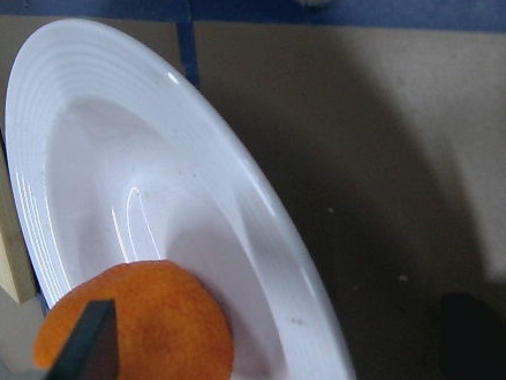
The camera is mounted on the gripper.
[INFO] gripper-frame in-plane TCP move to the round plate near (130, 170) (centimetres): left: 6, then up: 3
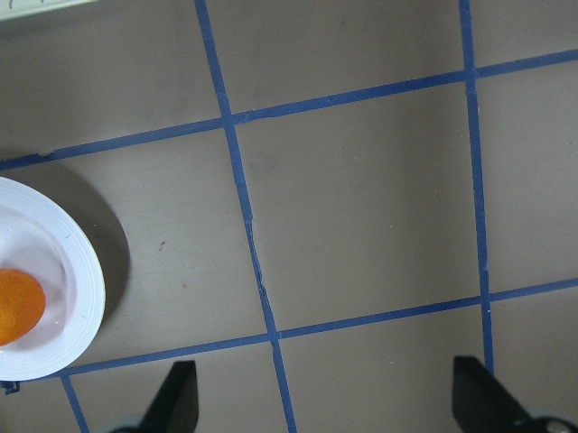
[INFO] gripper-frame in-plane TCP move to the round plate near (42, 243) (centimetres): left: 27, then up: 1
